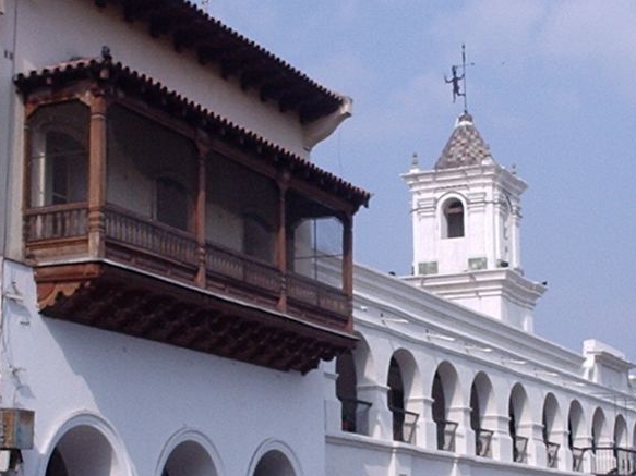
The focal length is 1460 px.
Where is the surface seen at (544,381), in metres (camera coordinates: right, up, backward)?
(6.89, -4.37, -43.82)

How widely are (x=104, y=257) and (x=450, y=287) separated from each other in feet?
93.7

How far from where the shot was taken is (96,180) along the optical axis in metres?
21.1

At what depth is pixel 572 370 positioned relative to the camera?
159ft

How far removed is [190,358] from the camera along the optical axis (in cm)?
2449

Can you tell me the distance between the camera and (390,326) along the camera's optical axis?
33.2 metres

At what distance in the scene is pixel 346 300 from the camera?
28.1m

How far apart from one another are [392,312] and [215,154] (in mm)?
10766

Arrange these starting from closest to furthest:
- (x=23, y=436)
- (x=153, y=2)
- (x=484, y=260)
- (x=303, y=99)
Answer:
1. (x=23, y=436)
2. (x=153, y=2)
3. (x=303, y=99)
4. (x=484, y=260)

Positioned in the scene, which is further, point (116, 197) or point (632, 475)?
point (632, 475)

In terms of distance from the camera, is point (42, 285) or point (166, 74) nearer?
point (42, 285)

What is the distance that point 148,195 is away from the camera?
24.4 m

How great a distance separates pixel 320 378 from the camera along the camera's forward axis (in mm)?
28853

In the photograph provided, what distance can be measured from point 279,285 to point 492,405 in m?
15.8

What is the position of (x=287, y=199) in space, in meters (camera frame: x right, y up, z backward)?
(-0.57, 0.71, -27.39)

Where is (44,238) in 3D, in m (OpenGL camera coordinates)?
(-3.94, 0.00, -21.31)

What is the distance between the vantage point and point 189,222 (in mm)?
23789

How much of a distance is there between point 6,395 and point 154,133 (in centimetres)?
580

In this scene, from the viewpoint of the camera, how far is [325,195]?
2762 centimetres

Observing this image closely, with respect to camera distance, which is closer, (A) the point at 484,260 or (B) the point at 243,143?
(B) the point at 243,143

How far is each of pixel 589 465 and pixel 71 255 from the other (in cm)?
3019

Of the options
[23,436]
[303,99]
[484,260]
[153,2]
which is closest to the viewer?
[23,436]

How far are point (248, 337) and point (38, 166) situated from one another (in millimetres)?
5166
